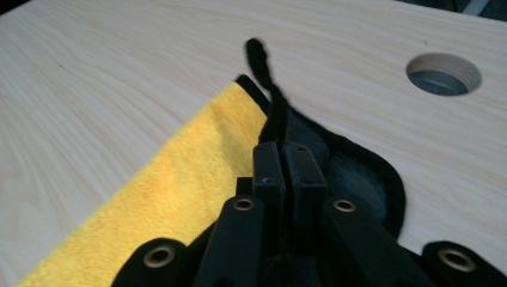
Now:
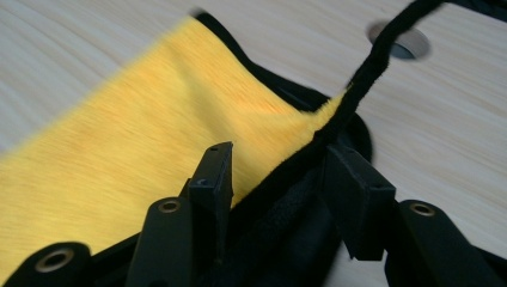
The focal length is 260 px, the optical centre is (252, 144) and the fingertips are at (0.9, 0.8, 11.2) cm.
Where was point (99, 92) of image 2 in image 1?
[162, 150]
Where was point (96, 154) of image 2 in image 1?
[160, 201]
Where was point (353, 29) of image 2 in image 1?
[392, 68]
